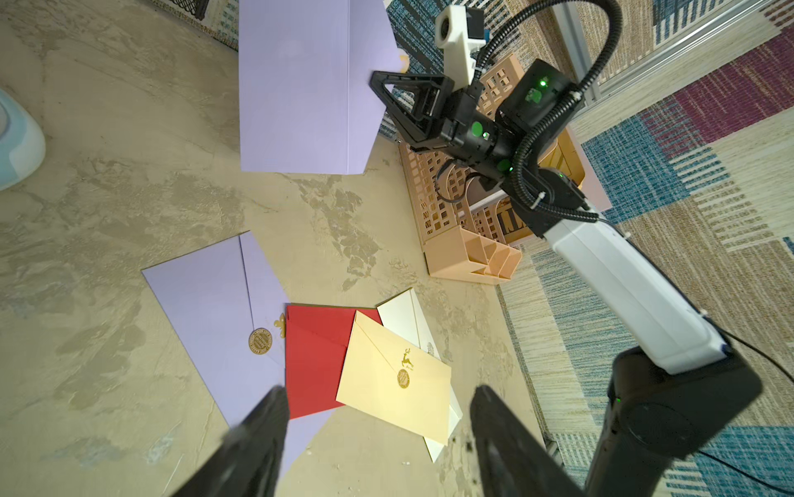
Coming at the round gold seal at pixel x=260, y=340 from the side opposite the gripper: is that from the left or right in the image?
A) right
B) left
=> B
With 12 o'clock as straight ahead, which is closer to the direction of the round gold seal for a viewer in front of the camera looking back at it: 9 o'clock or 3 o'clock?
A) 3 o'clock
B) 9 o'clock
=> A
